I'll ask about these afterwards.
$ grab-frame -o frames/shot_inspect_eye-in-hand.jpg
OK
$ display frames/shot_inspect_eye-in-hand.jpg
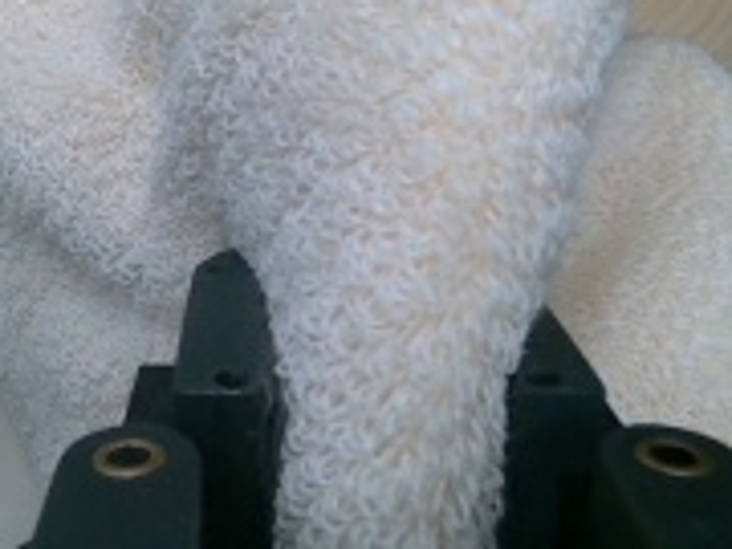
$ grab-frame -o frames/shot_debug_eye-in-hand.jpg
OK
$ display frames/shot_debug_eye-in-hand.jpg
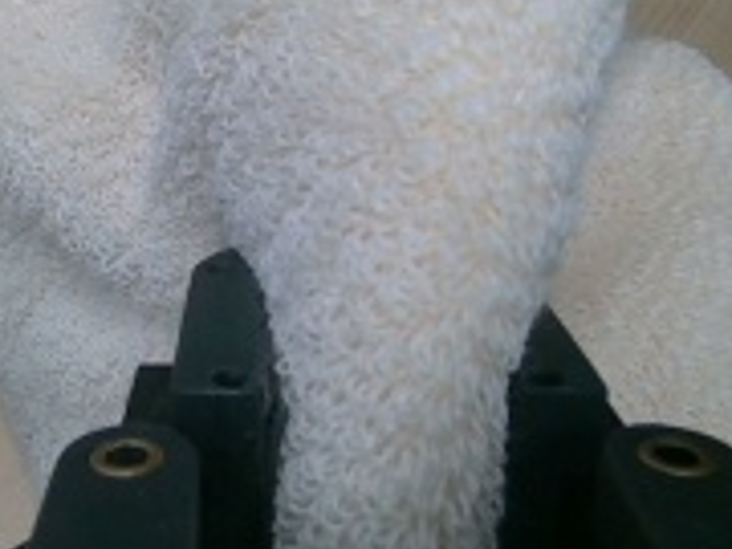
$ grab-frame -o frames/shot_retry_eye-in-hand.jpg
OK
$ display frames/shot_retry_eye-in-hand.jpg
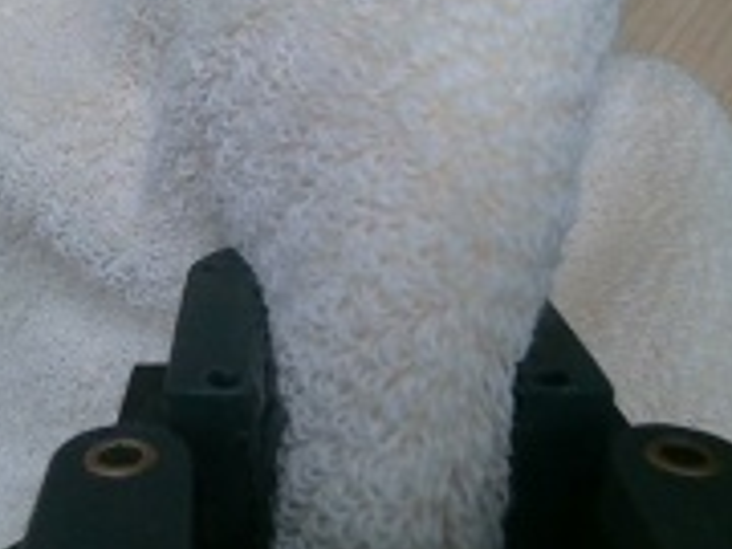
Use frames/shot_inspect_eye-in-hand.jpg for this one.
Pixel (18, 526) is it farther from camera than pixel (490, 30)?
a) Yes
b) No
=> a
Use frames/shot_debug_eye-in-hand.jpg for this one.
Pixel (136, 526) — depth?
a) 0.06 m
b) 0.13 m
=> a
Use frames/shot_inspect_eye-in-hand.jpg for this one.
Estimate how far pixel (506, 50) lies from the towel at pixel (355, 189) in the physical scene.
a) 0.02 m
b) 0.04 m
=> a
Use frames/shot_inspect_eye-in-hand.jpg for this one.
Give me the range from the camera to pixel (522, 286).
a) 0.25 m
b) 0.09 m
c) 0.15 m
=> b
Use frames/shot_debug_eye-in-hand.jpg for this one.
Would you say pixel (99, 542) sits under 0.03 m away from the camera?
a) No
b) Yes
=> a
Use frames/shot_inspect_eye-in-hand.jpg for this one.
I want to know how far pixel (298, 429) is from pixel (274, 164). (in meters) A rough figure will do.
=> 0.03 m
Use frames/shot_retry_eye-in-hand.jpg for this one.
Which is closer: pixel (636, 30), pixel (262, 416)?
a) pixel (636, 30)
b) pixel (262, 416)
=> b
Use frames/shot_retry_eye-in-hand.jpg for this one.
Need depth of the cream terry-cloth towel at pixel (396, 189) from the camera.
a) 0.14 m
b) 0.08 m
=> b
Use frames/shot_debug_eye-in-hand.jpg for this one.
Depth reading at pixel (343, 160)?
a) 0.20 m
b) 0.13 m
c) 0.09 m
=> c
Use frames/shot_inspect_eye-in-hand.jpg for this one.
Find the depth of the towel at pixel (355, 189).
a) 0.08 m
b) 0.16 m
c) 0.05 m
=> a
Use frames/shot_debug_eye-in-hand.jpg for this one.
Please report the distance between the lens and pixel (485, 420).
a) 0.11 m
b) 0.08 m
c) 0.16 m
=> b
